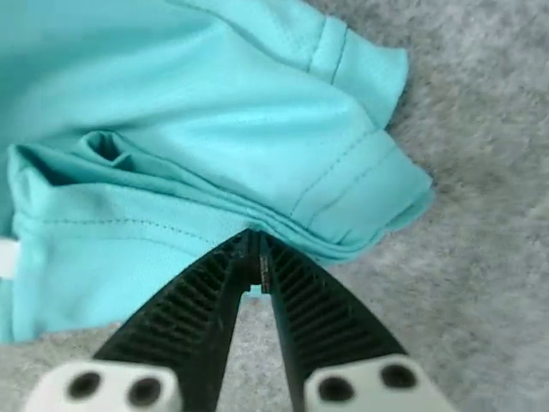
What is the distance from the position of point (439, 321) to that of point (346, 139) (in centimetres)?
9.6

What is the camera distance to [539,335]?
0.548 ft

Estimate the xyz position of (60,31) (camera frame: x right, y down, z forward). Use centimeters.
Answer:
(-6.3, -5.1, 11.8)

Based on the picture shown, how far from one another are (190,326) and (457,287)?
0.116 m

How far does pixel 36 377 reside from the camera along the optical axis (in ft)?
0.696

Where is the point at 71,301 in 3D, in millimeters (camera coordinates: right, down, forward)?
(-83, 42, 164)

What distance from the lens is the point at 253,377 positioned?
0.646 ft

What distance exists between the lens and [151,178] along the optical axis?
0.449ft

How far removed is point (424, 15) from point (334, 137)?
4.2 centimetres

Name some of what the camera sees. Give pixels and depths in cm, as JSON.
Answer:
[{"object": "teal shirt", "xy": [214, 129], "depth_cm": 12.8}]

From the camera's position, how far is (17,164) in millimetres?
139

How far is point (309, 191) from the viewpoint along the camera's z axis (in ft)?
0.442

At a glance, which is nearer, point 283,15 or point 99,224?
point 283,15

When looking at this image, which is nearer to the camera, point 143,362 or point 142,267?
point 143,362

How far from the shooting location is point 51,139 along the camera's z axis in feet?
0.451

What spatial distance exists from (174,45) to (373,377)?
0.104m

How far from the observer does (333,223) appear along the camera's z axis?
5.41 inches

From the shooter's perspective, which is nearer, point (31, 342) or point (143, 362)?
point (143, 362)
